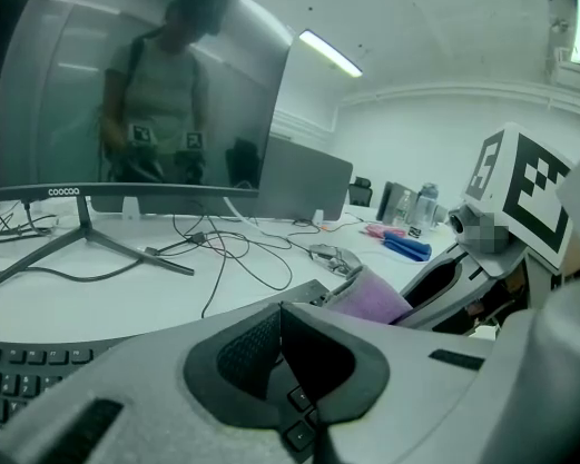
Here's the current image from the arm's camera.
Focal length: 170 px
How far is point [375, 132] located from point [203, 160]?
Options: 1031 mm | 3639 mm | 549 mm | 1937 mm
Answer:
3639 mm
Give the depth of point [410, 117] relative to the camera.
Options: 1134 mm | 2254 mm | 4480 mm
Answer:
2254 mm
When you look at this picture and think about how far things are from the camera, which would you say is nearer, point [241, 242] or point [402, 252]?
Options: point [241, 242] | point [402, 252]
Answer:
point [241, 242]
